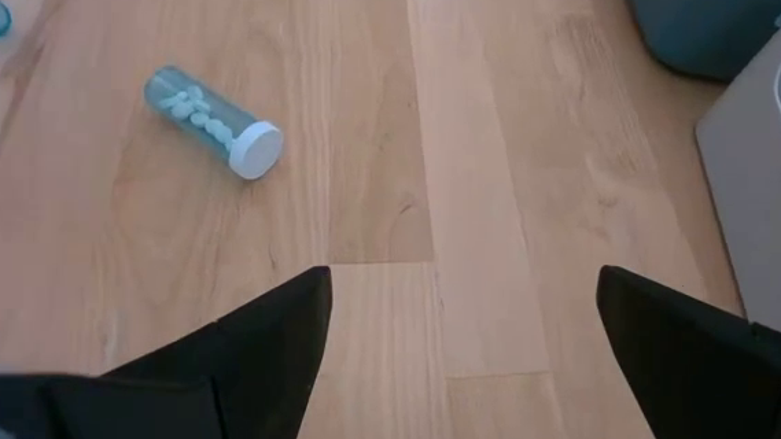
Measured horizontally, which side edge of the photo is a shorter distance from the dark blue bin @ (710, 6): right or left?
Right.

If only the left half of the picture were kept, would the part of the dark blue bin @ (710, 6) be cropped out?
Yes.

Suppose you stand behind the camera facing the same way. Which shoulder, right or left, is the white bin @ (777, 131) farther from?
Left.

